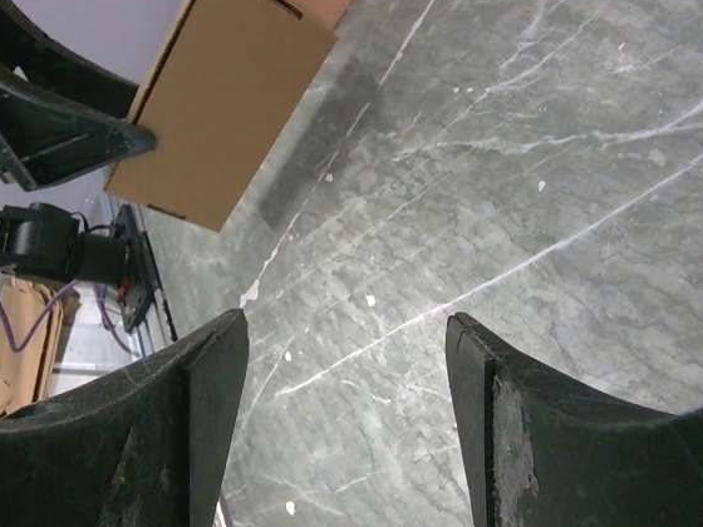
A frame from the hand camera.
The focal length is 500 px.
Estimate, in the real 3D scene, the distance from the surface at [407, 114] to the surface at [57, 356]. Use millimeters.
782 millimeters
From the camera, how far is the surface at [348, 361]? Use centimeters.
33.3 centimeters
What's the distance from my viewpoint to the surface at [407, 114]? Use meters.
0.335 meters
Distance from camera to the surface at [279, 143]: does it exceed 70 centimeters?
no
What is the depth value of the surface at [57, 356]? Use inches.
33.2 inches
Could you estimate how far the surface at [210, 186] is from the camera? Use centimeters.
38.3 centimeters
